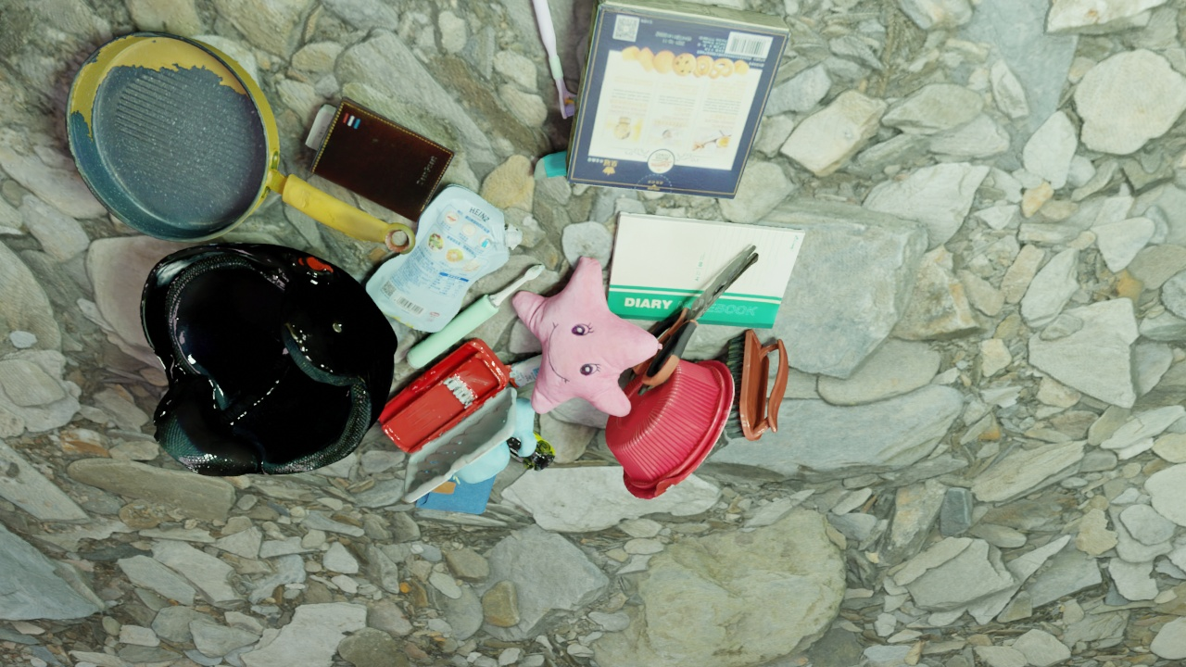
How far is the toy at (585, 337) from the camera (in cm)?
99.7
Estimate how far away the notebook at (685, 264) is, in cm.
99.1
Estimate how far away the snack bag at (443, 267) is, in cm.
96.4
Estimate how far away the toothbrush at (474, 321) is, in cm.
102.3
